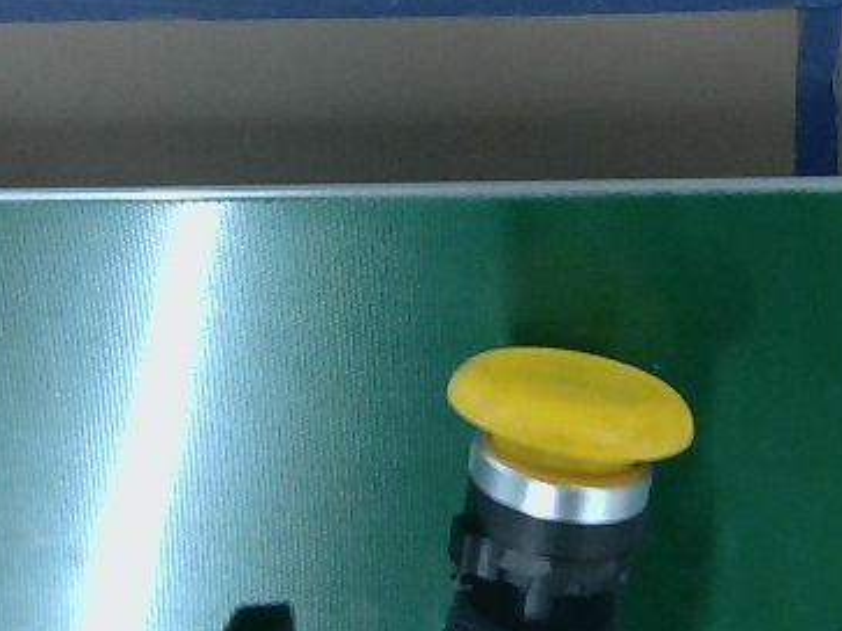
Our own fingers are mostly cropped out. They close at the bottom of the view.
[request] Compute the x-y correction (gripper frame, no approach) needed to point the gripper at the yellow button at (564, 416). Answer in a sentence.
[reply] Aligning the claw with the yellow button at (564, 416) in the gripper's own frame takes 0.7 centimeters left and 2.5 centimeters up.
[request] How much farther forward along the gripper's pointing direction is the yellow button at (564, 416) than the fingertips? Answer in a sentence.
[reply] In the gripper's forward direction, the gap from the tips to the yellow button at (564, 416) measures 2.0 centimeters.
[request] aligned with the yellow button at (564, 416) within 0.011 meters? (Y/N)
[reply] N
